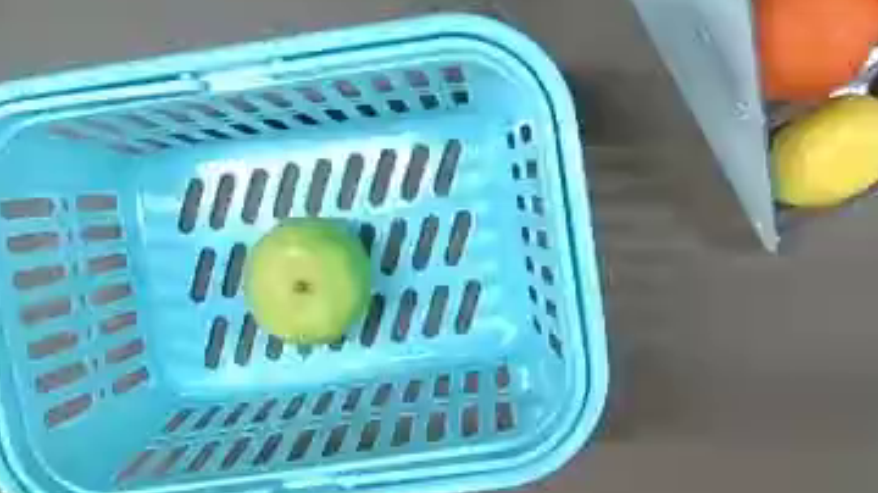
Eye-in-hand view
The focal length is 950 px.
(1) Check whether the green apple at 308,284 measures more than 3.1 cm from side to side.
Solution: Yes.
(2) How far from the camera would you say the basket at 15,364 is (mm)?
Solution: 494 mm.
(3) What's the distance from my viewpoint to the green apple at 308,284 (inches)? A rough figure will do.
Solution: 23 in.
